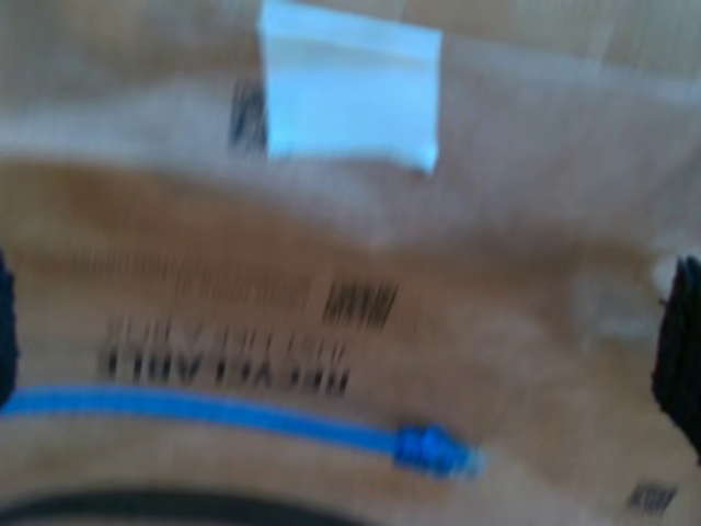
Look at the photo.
**Is distance camera to the point at (674, 25) smaller than 20 in?**
Yep.

**Depth estimate for the point at (519, 163), please. Round it. Use a full sentence.**
The z-distance from the camera to the point at (519, 163) is 11 in.

**Depth reading at the point at (525, 93)? Round it. Use a full sentence.**
Seen from the camera, the point at (525, 93) lies at a depth of 11 in.

**Would you say the point at (440, 118) lies more than 20 in from where the camera is?**
Nope.

**Estimate the distance from the camera to the point at (551, 22). Round it. Use a full sentence.**
The distance between the lens and the point at (551, 22) is 10 in.

**Can you tell how far the point at (34, 27) is from the camera? Round it. Use a full sentence.**
As far as I can tell, the point at (34, 27) is 10 in from the camera.

